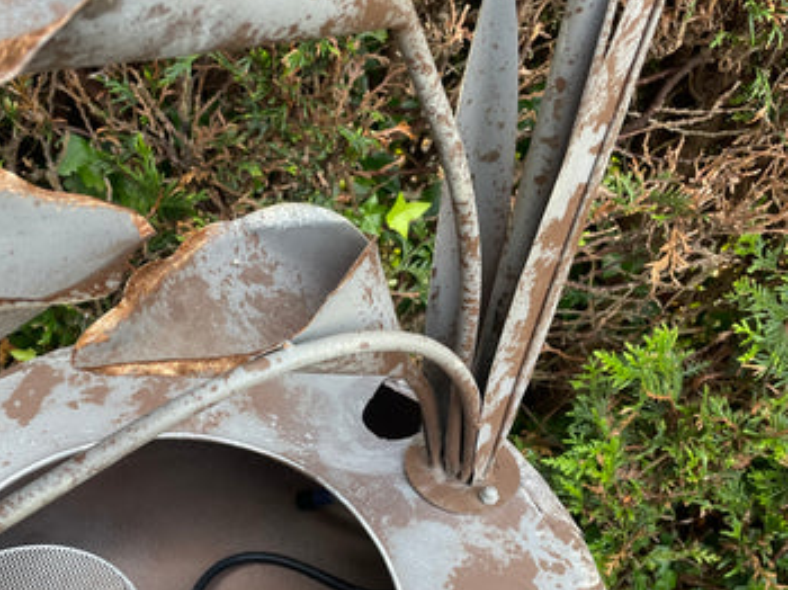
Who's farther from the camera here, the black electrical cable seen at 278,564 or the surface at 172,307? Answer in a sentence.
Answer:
Out of the black electrical cable seen at 278,564 and the surface at 172,307, the one further from the camera is the black electrical cable seen at 278,564.
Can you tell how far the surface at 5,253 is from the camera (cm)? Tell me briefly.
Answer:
The surface at 5,253 sits 39.9 cm from the camera.
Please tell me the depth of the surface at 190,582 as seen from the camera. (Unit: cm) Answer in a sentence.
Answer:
The surface at 190,582 appears at a camera distance of 62.3 cm.
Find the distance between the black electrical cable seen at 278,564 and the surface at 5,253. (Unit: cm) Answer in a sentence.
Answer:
Between the black electrical cable seen at 278,564 and the surface at 5,253, the distance is 25.1 cm.
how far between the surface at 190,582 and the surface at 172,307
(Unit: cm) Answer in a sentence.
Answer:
Between the surface at 190,582 and the surface at 172,307, the distance is 22.0 cm.
